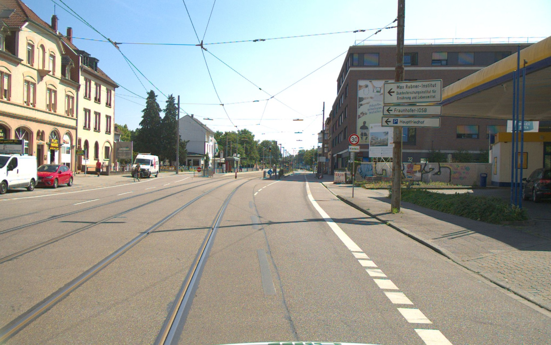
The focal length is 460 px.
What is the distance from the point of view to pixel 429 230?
12030mm

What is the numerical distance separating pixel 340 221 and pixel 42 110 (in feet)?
125

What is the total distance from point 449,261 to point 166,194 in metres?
18.2

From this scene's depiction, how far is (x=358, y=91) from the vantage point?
208 feet

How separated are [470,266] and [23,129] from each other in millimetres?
41873

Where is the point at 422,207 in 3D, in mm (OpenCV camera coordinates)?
(5709, 1448, 18630)

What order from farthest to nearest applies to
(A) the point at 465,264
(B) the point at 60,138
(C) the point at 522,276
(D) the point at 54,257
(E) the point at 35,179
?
(B) the point at 60,138
(E) the point at 35,179
(A) the point at 465,264
(D) the point at 54,257
(C) the point at 522,276

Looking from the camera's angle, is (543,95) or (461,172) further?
(461,172)

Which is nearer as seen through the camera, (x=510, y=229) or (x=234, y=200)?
(x=510, y=229)

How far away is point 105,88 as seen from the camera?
2334 inches

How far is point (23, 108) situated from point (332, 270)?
40.2 meters

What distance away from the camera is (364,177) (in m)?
46.3

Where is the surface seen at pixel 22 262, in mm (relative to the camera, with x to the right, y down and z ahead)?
(-3886, 1336, 6988)

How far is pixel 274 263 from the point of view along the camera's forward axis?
7.47 metres

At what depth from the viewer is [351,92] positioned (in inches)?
2497

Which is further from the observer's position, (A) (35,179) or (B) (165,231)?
(A) (35,179)

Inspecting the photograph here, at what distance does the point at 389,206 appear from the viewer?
1888cm

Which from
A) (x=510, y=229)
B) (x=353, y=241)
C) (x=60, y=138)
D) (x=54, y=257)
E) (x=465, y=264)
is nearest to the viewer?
(x=54, y=257)

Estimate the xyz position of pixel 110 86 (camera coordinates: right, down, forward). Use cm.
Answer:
(-2237, -1043, 6124)

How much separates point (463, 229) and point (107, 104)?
56.5m

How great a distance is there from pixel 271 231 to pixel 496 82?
1268 centimetres

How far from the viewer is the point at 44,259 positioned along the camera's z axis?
7.23 metres

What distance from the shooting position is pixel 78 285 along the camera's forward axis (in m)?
5.88
